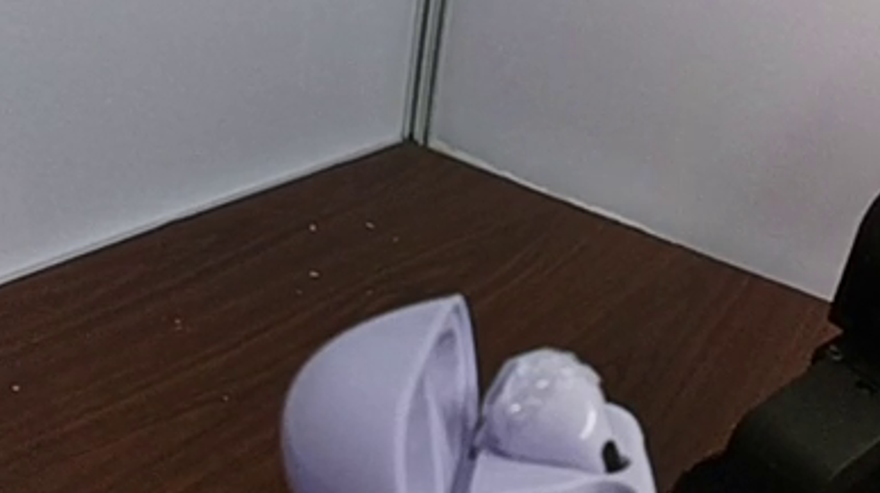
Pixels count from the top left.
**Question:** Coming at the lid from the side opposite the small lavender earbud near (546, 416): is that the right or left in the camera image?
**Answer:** left

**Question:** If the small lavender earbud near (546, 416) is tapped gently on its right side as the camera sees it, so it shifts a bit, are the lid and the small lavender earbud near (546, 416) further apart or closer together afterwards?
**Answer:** closer together

